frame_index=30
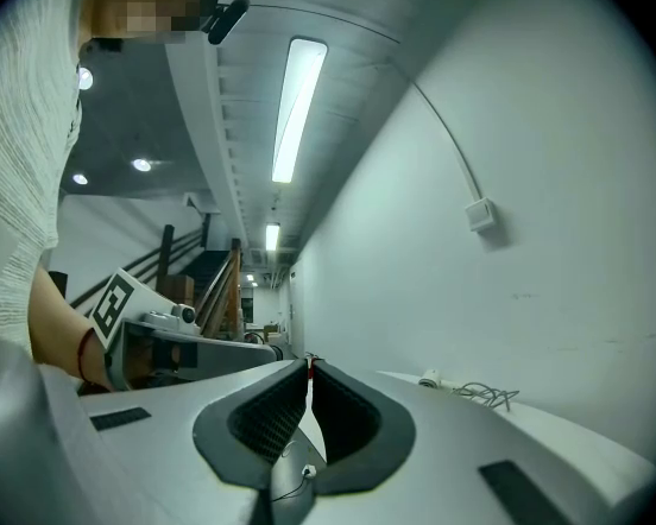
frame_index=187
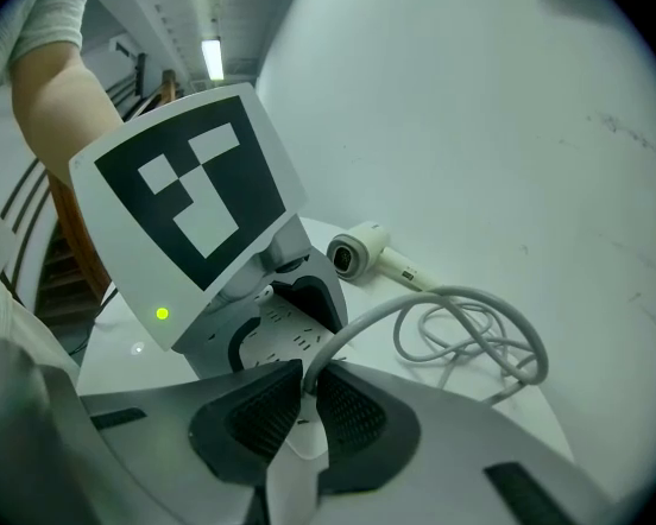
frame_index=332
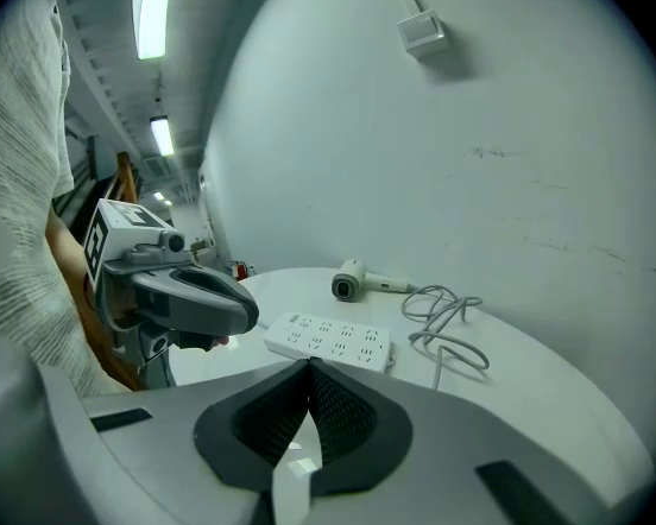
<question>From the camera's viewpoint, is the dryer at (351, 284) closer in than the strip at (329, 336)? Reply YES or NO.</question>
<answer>NO</answer>
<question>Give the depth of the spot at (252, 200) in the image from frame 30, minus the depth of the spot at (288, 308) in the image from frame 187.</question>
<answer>6.7 ft</answer>
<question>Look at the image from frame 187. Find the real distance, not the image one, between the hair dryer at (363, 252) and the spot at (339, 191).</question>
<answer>1.2 ft</answer>
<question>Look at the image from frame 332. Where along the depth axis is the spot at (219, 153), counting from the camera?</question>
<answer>4.9 ft</answer>
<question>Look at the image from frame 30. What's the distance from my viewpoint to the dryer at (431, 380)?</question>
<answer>1.6 ft</answer>
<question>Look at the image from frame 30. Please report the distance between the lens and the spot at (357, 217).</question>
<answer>4.4 ft</answer>
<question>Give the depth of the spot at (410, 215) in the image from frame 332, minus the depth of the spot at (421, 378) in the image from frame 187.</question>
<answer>0.8 ft</answer>
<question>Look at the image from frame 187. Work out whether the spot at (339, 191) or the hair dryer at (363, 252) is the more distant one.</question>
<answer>The spot at (339, 191)</answer>
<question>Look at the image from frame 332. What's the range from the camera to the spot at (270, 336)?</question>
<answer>1.0 ft</answer>
